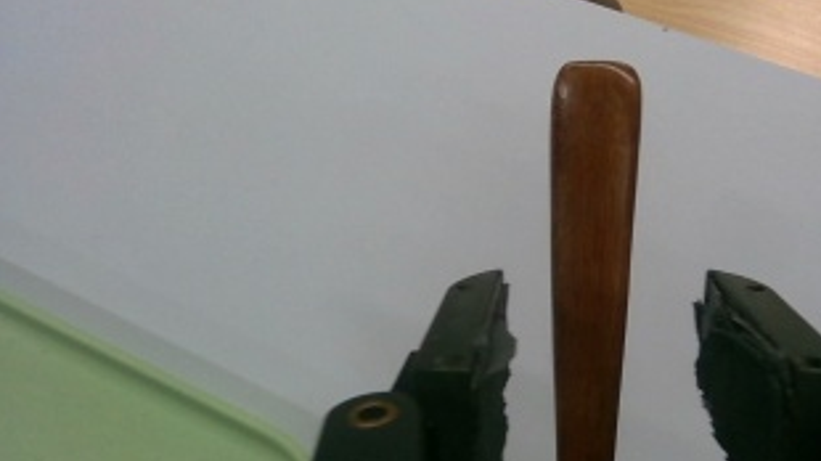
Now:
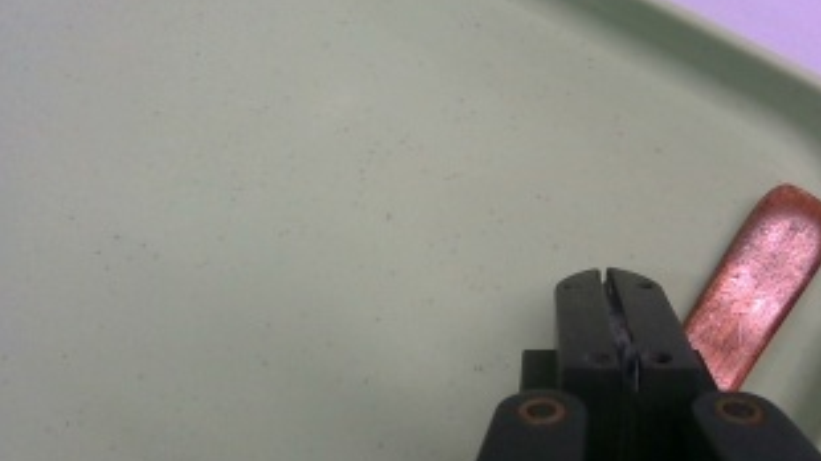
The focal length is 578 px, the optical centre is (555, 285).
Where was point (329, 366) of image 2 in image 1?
out of view
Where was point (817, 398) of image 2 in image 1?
out of view
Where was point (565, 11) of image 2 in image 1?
[134, 381]
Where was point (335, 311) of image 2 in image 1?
out of view
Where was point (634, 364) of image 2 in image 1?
on the gripper
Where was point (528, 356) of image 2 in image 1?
on the gripper
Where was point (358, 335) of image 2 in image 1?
out of view
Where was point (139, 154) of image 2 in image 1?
out of view
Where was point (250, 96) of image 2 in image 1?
out of view
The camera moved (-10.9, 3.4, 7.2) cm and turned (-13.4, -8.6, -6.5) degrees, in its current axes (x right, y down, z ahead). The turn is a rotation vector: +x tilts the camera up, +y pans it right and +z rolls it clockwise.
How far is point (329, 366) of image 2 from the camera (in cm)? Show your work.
In image 1: out of view, so can't triangulate
Depth ≈ 11.6 cm
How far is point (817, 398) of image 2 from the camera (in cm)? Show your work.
In image 1: out of view, so can't triangulate
Depth ≈ 10.4 cm
